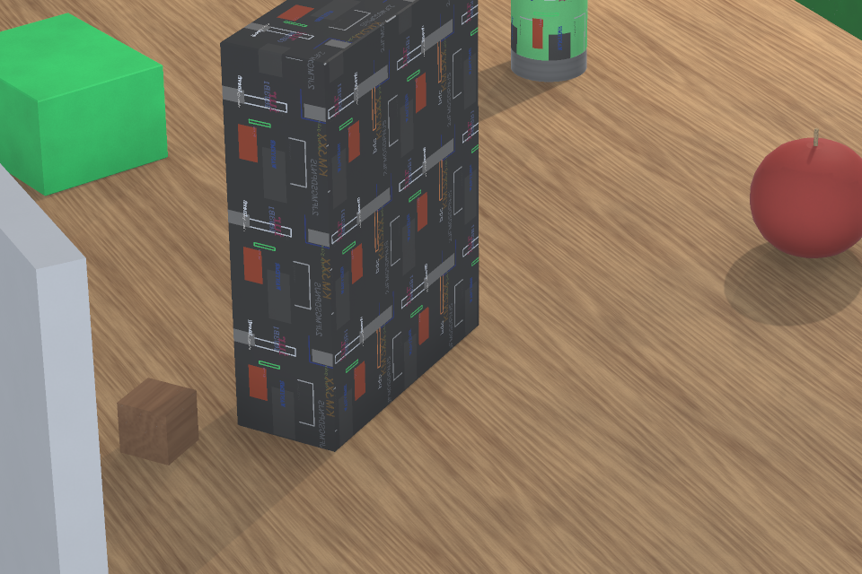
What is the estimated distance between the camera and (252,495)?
1.479 meters

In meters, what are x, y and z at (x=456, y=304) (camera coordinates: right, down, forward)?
(0.014, 0.009, 1.603)

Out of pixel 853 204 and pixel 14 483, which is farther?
pixel 853 204

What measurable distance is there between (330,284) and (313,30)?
126mm

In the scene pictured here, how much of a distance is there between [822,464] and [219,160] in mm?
493

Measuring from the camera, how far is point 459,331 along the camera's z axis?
1614 millimetres

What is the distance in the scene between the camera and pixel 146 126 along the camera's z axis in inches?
71.43

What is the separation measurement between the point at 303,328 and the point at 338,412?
49 mm

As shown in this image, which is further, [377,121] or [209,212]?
[209,212]

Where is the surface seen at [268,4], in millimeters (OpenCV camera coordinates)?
(-112, -194, 2054)

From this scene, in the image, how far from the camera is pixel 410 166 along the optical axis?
1.520 m

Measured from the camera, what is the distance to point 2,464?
1.223 m

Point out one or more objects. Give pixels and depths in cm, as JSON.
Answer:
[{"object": "block", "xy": [158, 421], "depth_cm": 149.6}]

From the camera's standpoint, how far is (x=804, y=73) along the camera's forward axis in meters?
1.940

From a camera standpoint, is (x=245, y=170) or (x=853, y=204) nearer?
(x=245, y=170)

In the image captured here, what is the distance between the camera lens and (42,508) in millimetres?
1182

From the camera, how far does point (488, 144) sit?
1.846 meters

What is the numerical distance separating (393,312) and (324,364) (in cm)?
6.2
